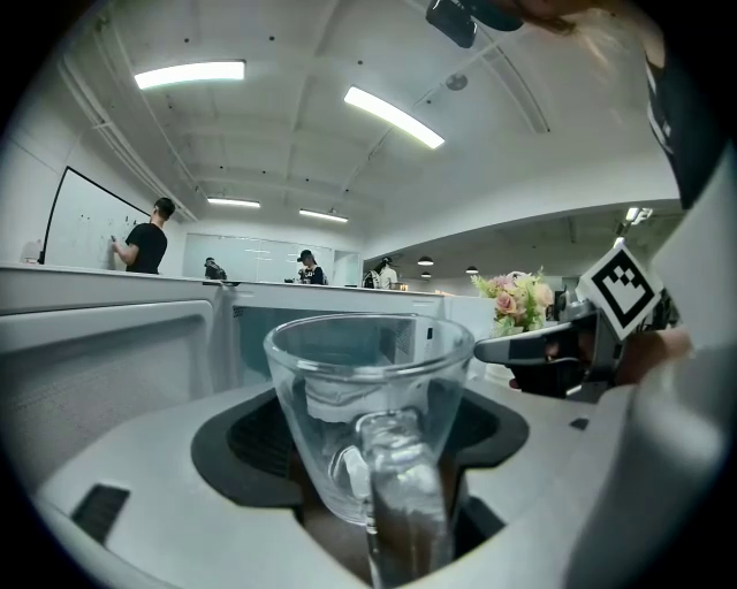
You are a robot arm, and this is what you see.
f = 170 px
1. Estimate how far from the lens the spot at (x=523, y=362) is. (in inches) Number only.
4.8
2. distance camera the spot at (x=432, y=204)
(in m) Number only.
3.227
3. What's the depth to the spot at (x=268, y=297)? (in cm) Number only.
21.8
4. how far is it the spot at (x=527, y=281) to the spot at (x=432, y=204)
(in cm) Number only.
364.3
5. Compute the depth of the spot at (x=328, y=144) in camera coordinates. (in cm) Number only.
267.8
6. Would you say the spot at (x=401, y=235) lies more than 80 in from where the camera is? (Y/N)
Y
